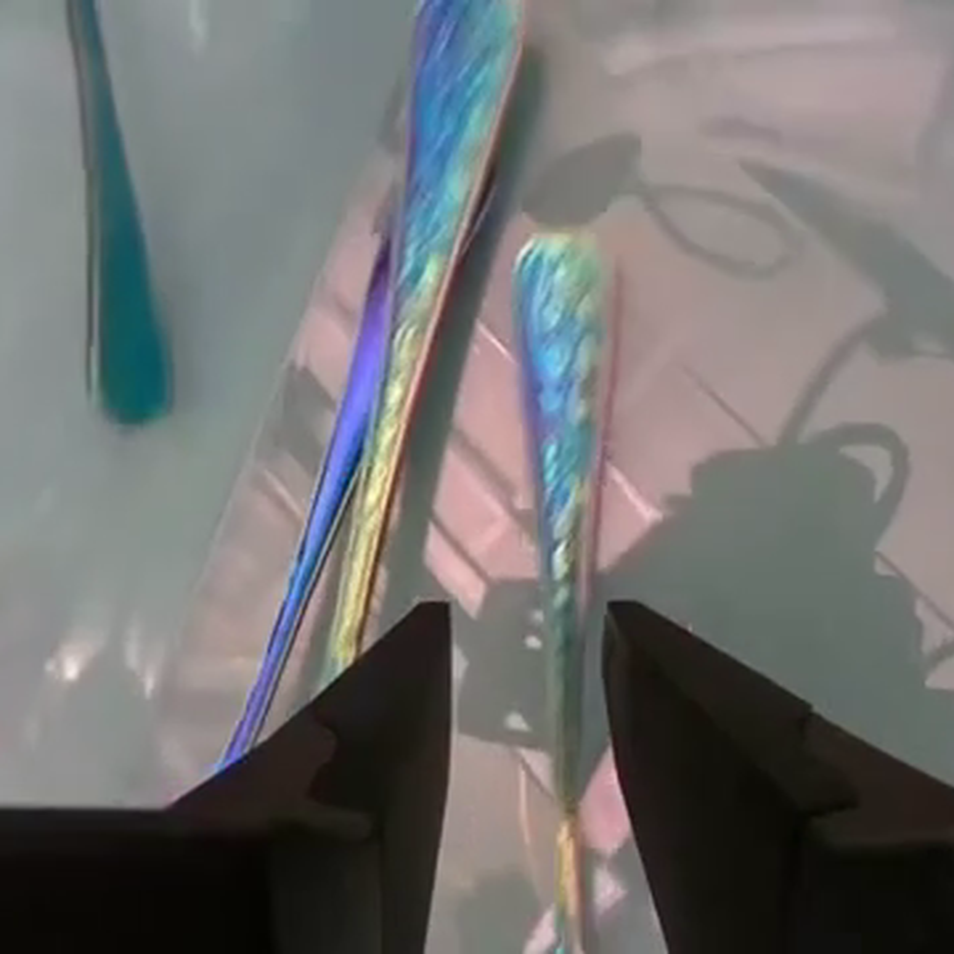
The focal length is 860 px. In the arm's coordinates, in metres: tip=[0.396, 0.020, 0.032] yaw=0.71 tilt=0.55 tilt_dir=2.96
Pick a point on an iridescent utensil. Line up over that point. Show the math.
Iridescent utensil: at (563, 451)
Where the gripper would land: (580, 617)
Offset right in the image ≈ -0.002 m
Offset up in the image ≈ 0.027 m
Image right, in the arm's axes = (cos(yaw), sin(yaw)) = (cos(0.71), sin(0.71)) = (0.758, 0.652)
Image up, in the arm's axes = (-sin(yaw), cos(yaw)) = (-0.652, 0.758)
Move = offset right · image right + offset up · image up = -0.002 · (0.758, 0.652) + 0.027 · (-0.652, 0.758) = (-0.019, 0.019) m
Target = tip + move = (0.396, 0.020) + (-0.019, 0.019) = (0.377, 0.039) m
Distance to move = √((-0.019)² + 0.019²) = 0.027 m
Already lined up (within 0.02 m)? 0.027 ≥ 0.02, so no
